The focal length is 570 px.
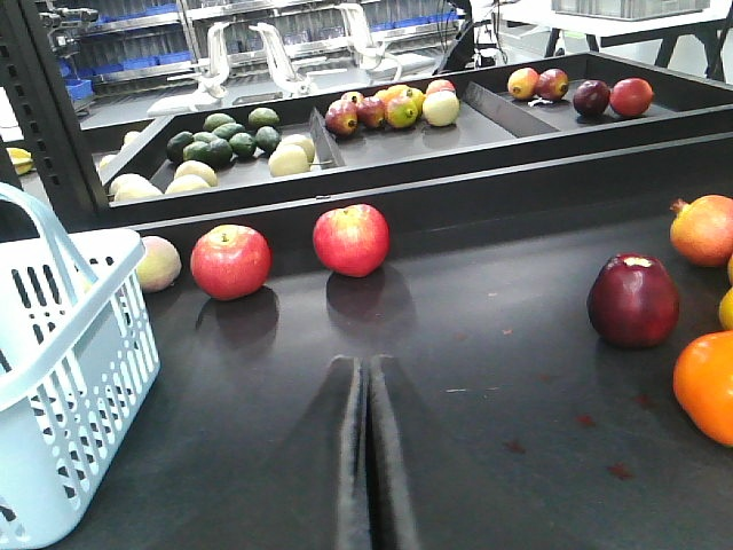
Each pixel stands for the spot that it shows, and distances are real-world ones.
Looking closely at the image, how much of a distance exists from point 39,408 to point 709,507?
0.463 meters

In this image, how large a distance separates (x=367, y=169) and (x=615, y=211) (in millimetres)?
378

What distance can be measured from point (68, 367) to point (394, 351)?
11.82 inches

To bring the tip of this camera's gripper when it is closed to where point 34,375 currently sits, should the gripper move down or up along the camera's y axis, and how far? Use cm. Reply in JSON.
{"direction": "down", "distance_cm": 4.5}

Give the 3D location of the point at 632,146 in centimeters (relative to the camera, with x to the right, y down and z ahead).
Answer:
(44.5, -18.5, 93.9)

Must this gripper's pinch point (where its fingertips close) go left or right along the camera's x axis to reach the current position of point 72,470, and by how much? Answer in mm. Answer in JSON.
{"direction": "left", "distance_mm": 215}

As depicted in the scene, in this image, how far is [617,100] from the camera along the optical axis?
118.5cm

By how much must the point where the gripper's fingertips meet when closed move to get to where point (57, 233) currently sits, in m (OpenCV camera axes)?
(-0.226, -0.049, 0.305)

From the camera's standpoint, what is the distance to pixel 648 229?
29.55 inches

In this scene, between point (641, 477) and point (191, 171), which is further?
point (191, 171)

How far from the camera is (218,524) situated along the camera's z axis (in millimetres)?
62

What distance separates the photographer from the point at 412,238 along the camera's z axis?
83.2cm

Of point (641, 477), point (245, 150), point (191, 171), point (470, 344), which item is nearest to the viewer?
point (641, 477)

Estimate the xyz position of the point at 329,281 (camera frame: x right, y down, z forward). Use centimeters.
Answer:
(-4.4, 3.1, 75.0)

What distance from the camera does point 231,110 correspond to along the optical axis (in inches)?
61.83

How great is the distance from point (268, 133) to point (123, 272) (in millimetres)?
881

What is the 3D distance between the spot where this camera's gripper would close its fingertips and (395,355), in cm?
46.6

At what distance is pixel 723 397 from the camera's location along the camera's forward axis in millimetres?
400

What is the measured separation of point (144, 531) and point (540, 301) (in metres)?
0.442

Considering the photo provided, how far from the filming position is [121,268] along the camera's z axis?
0.504m

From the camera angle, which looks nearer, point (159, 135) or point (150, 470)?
point (150, 470)

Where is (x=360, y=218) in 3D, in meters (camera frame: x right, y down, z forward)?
(-0.003, -0.050, 0.716)

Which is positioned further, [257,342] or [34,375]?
[257,342]

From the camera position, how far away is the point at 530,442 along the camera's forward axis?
0.451 m

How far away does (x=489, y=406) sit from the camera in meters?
0.494

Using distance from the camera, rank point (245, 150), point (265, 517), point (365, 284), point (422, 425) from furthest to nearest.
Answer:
point (245, 150) > point (365, 284) > point (422, 425) > point (265, 517)

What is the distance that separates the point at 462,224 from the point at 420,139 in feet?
1.630
